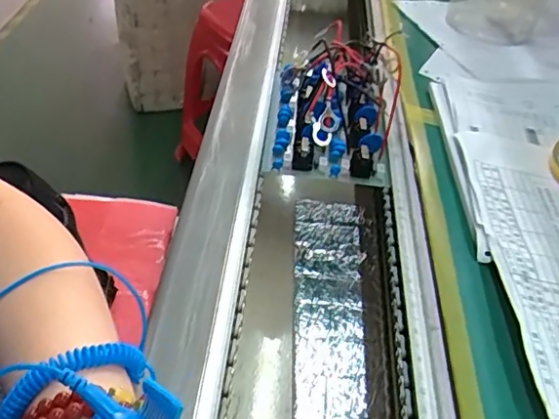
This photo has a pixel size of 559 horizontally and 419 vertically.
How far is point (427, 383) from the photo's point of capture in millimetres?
299

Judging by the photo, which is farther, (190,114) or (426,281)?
(190,114)

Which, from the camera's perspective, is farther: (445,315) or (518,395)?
(445,315)

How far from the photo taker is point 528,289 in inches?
13.44

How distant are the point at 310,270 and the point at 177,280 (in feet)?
0.61

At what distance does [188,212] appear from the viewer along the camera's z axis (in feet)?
1.26

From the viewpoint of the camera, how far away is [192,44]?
1.53 metres

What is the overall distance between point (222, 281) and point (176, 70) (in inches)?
55.17

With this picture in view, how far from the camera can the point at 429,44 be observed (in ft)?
2.06

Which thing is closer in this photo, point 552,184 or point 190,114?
point 552,184

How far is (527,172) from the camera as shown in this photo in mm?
438

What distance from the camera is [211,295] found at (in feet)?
1.07

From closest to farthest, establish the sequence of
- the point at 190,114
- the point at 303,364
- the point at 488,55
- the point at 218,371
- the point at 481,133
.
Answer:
the point at 218,371 → the point at 303,364 → the point at 481,133 → the point at 488,55 → the point at 190,114

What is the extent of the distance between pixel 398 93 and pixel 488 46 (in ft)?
0.56

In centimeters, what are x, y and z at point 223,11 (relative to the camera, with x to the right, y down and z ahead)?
(-13.3, -46.5, 133.6)

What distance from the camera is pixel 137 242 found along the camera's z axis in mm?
712

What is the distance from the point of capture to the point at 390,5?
68.6 cm

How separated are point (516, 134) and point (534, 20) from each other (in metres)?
0.22

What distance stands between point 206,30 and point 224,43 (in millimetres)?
118

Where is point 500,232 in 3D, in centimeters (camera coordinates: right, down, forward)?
(14.8, 1.6, 37.8)

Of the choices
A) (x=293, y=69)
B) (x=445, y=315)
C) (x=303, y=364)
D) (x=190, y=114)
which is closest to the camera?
(x=445, y=315)

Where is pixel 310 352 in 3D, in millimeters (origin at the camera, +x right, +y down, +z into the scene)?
(24, 112, 428)
